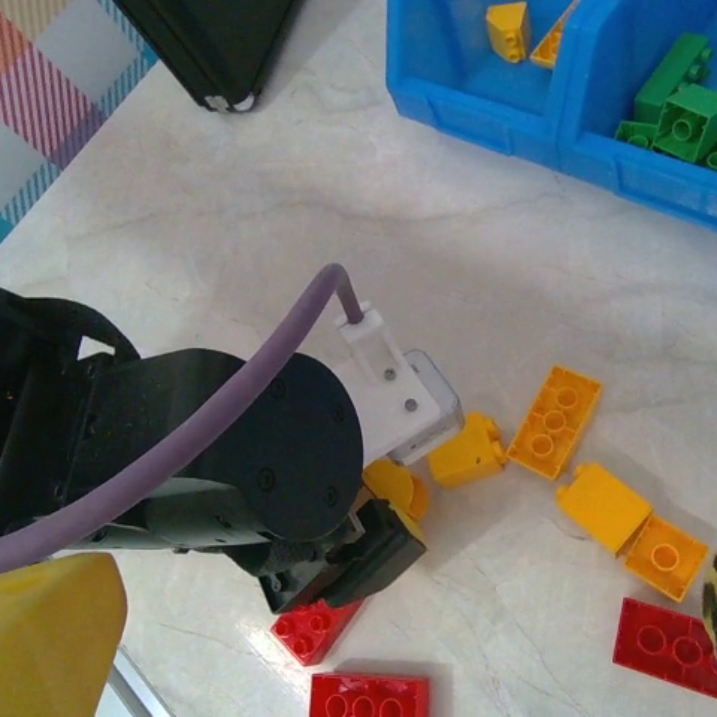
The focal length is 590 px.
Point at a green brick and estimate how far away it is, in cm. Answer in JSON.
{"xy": [683, 66], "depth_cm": 39.2}
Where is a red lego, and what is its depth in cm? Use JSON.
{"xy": [663, 643], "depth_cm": 28.3}
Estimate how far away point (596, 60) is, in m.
0.343
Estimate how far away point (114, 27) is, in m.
0.690
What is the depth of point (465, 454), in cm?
34.1
